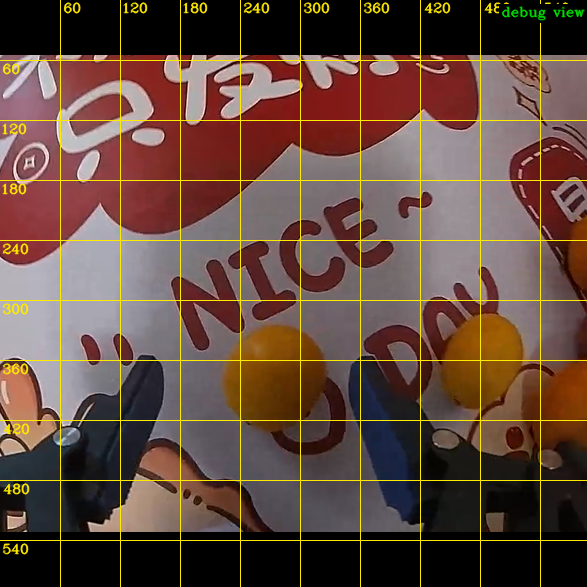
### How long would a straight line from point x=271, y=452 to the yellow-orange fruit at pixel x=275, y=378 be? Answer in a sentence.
As the crow flies, point x=271, y=452 to the yellow-orange fruit at pixel x=275, y=378 is 1.5 in.

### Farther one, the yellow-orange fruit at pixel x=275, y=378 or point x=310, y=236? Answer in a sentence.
Of the yellow-orange fruit at pixel x=275, y=378 and point x=310, y=236, the one with the larger depth is point x=310, y=236.

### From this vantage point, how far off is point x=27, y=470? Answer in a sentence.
Point x=27, y=470 sits 2.2 in from the camera.

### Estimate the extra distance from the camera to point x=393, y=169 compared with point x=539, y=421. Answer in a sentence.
The depth of point x=393, y=169 exceeds that of point x=539, y=421 by 1.6 in.

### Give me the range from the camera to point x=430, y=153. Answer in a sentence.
Point x=430, y=153 appears at a camera distance of 6.8 in.

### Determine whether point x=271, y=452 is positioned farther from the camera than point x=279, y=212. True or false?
False.

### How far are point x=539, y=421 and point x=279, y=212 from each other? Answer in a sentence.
distance from point x=539, y=421 to point x=279, y=212 is roughly 5.7 in

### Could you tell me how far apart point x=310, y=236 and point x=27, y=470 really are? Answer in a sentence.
Point x=310, y=236 and point x=27, y=470 are 5.1 in apart.

